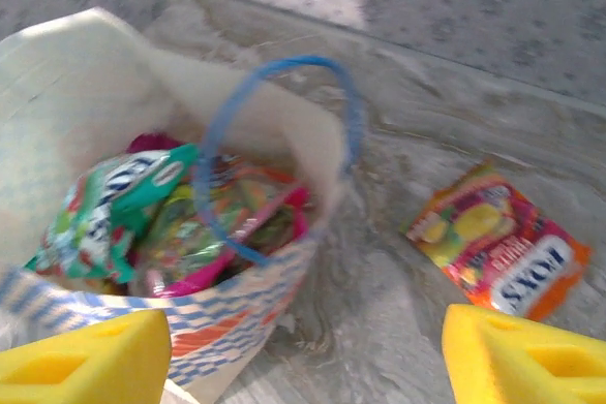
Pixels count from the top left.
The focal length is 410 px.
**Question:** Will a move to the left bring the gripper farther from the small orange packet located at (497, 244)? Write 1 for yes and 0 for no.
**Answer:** 1

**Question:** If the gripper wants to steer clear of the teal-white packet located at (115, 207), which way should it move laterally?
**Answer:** right

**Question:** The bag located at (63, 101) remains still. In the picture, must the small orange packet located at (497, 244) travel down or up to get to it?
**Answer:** up

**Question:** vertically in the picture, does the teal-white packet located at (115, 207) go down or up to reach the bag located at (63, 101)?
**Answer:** up

